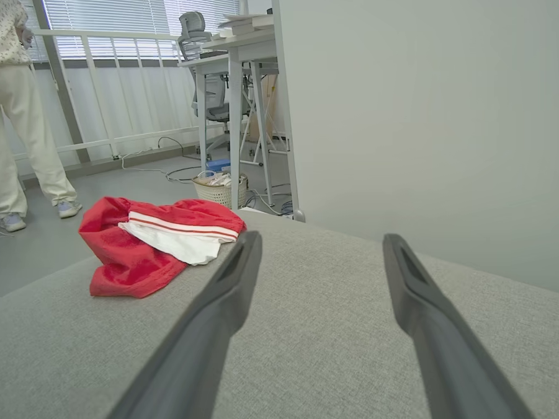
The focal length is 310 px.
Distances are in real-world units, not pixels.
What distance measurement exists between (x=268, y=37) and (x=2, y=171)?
1.550 meters

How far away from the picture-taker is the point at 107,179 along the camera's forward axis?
2631 millimetres

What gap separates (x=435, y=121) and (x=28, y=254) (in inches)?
69.61

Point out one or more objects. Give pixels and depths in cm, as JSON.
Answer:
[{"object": "garment", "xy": [154, 248], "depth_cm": 43.1}]

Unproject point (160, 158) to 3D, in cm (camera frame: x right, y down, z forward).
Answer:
(-117.1, -50.6, 315.6)

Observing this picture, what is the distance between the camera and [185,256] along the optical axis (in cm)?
43.4

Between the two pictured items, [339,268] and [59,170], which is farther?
[59,170]

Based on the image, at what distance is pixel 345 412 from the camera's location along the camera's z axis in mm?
212

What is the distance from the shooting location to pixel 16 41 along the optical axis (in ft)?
4.708

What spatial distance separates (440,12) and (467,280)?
42.9 centimetres

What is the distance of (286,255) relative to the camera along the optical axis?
434 millimetres

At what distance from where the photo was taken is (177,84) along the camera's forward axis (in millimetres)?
3144

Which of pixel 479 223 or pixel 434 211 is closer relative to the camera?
pixel 479 223

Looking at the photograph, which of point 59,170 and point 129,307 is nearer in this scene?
point 129,307

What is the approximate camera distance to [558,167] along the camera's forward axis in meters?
0.411

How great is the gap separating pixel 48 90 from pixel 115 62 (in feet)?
1.832

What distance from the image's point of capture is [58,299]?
1.363 feet

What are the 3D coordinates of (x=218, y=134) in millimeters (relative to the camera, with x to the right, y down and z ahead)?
(-661, -825, 3433)
